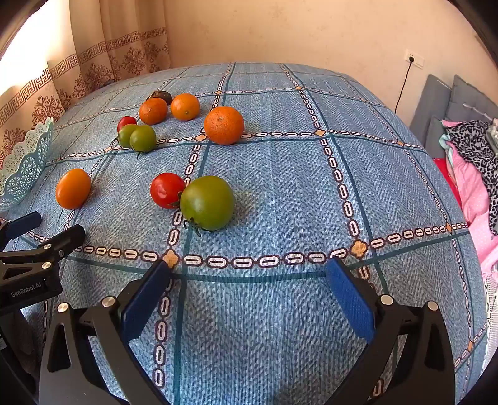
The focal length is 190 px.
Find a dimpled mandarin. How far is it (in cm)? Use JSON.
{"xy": [223, 125], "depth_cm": 16.0}
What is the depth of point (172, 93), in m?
0.272
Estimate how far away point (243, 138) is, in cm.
18.6
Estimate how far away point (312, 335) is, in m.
0.084
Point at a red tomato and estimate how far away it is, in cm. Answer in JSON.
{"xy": [167, 190], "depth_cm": 12.4}
